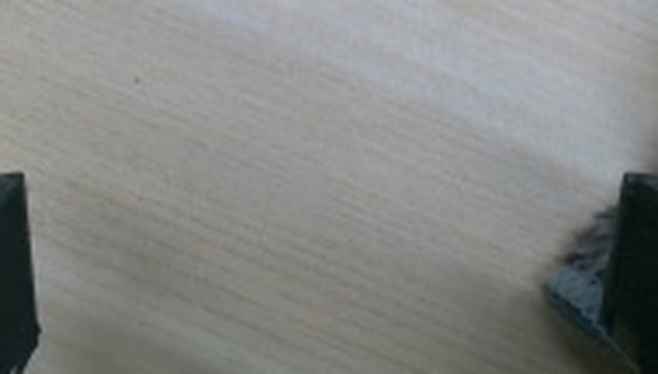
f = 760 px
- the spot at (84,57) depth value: 12.1cm
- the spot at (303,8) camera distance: 12.8cm
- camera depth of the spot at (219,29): 12.5cm
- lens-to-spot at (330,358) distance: 11.4cm
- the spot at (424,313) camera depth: 11.7cm
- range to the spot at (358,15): 12.9cm
